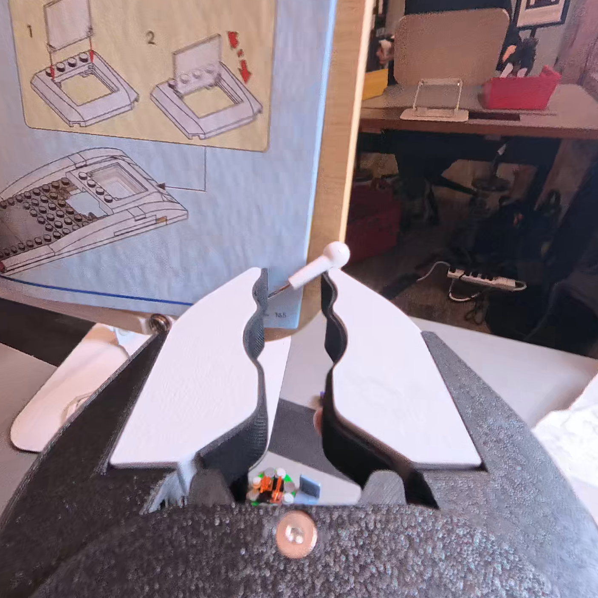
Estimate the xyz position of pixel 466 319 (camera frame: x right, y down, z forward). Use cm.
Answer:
(68.7, 8.3, 141.5)

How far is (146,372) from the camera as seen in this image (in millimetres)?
81

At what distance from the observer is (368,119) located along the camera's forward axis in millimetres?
1242

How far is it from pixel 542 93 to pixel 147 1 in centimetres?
153.0

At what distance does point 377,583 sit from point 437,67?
152.2 cm

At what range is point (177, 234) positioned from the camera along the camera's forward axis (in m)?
0.146

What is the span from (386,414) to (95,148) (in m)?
0.149

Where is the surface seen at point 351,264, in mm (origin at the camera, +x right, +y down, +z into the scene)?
(265, -177, 1750)

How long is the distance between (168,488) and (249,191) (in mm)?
108

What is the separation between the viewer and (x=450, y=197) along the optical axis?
222.7 centimetres

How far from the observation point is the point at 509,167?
227.0 centimetres

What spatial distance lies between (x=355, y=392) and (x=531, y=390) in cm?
30.7

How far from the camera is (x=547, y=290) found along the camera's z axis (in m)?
1.433

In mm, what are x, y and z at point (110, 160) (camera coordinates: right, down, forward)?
(-77, -57, 139)

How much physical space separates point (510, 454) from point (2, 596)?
8.3 centimetres

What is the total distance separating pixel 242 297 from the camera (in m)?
0.107

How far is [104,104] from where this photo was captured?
0.434ft

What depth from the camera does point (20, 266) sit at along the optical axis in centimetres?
16.2
